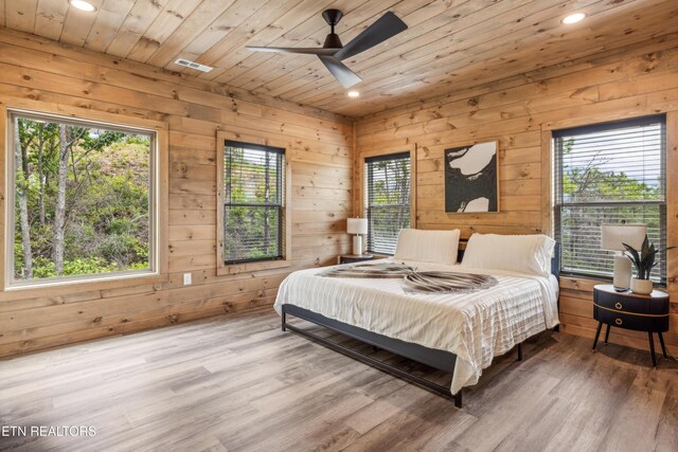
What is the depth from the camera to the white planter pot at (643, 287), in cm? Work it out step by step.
Edges: (630, 286), (653, 286)
Physical size across the view ≈ 17.6 cm
Size in pixels = 653 − 630 = 23 px
Focal length ≈ 360 px
Depth = focal length × physical size ÷ size in pixels = 360 × 17.6 ÷ 23 = 275.5 cm
